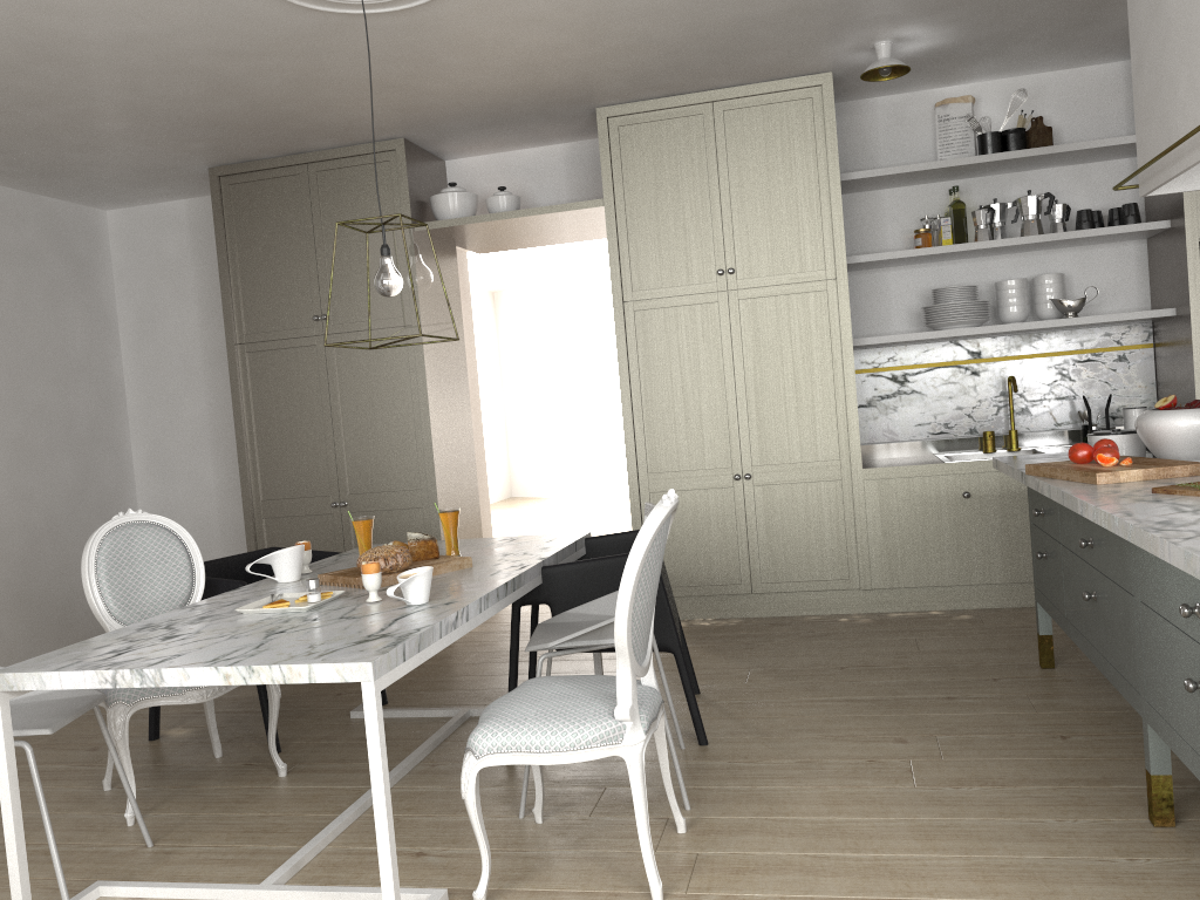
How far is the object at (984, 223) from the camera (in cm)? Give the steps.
Edges: (982, 205), (986, 240)
True span ≈ 15.8 cm
Span in pixels = sqrt((986 - 982)^2 + (240 - 205)^2) = 35 px
Focal length ≈ 1040 px
Distance from the camera = focal length * true span / span in pixels = 1040 * 15.8 / 35 = 469.5 cm
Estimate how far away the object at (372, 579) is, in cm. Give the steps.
Edges: (369, 562), (375, 602)
True span ≈ 10.3 cm
Span in pixels = sqrt((375 - 369)^2 + (602 - 562)^2) = 40 px
Distance from the camera = focal length * true span / span in pixels = 1040 * 10.3 / 40 = 267.8 cm
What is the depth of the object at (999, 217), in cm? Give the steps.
Edges: (977, 216), (1021, 216)
True span ≈ 20.2 cm
Span in pixels = 1021 - 977 = 44 px
Distance from the camera = focal length * true span / span in pixels = 1040 * 20.2 / 44 = 477.5 cm
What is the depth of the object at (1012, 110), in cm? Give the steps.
Edges: (1026, 90), (999, 128)
True span ≈ 21.1 cm
Span in pixels = sqrt((1026 - 999)^2 + (128 - 90)^2) = 47 px
Distance from the camera = focal length * true span / span in pixels = 1040 * 21.1 / 47 = 466.9 cm
